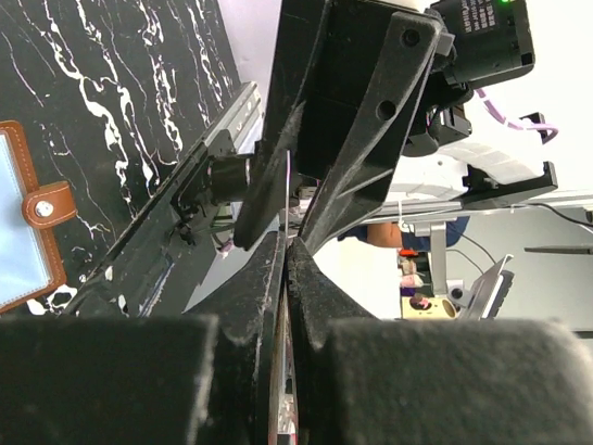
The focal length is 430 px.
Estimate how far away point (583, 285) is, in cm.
257.9
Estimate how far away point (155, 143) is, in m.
0.455
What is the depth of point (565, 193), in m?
0.775
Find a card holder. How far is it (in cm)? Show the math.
Position in the image: (4, 252)
Opposite edges: (13, 122), (13, 306)
Span in pixels = 306 - 122 = 184 px
Real span ~ 10.5 cm
Distance = focal length * real span / span in pixels = 430 * 10.5 / 184 = 24.5 cm
